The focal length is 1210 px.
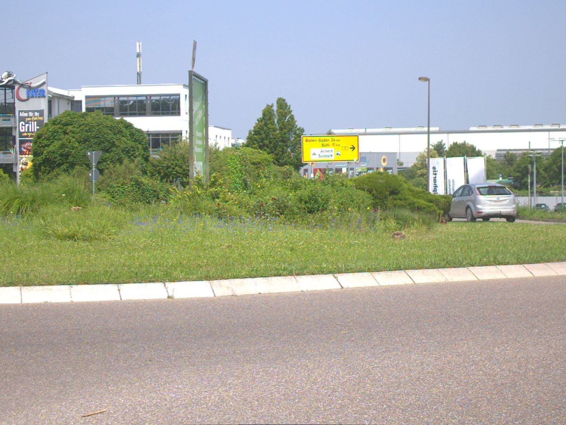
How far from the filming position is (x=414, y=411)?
7369 mm

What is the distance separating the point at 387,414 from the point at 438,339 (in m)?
2.90

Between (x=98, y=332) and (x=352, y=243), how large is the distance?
8096mm

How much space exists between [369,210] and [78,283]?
33.3 feet

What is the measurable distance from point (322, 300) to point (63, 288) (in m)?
2.74

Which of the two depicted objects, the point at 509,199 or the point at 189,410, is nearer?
the point at 189,410

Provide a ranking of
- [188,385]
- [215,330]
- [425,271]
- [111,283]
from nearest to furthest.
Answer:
1. [188,385]
2. [215,330]
3. [111,283]
4. [425,271]

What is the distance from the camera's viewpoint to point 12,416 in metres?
7.33

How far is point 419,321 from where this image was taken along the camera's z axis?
36.6 feet

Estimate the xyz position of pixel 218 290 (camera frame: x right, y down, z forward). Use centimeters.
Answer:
(-70, 84, 1317)

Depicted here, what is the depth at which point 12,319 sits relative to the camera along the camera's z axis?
1139cm

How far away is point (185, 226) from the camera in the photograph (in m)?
18.3

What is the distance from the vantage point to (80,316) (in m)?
11.5

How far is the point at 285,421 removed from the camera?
23.3 feet

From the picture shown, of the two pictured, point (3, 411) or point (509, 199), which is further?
point (509, 199)

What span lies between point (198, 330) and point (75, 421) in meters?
3.42

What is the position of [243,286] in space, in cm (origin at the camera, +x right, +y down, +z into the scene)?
(-44, 81, 1332)

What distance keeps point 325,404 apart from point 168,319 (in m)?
3.83

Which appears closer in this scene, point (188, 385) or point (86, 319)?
point (188, 385)

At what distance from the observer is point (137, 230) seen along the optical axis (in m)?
17.9

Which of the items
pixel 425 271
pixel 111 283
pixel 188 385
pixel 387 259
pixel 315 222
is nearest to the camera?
pixel 188 385

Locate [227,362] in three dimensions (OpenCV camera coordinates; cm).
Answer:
(-41, 111, 899)

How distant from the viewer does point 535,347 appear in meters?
9.82
